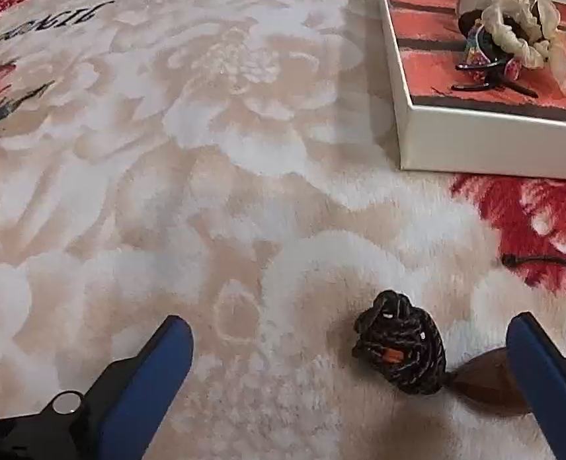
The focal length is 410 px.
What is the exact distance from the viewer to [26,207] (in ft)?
0.629

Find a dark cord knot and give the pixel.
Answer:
(399, 349)

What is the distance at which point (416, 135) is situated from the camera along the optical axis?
0.161 meters

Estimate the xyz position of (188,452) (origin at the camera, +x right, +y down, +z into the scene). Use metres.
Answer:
(-0.033, 0.072, 0.117)

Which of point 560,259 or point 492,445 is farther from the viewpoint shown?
point 560,259

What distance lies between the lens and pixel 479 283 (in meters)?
0.143

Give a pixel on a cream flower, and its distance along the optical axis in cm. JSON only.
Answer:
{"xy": [512, 15], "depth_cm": 20.6}

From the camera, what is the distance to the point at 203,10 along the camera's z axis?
32.8cm

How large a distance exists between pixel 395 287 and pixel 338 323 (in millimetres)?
26

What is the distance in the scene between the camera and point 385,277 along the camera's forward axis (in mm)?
150

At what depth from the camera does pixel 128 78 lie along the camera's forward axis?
10.29 inches

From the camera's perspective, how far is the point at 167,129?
0.706 ft

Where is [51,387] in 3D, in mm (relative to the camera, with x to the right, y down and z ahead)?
(-91, 60, 131)

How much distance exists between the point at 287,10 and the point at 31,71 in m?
0.240

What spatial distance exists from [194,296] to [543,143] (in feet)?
0.524

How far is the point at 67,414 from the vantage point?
6.7 cm

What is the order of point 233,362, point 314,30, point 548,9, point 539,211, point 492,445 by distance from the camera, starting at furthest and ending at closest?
point 314,30
point 548,9
point 539,211
point 233,362
point 492,445

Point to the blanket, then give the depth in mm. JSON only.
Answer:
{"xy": [95, 196], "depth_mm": 190}

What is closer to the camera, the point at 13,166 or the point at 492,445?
the point at 492,445

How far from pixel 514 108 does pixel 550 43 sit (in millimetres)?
55

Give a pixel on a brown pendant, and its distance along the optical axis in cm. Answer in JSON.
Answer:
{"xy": [490, 383], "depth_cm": 11.5}
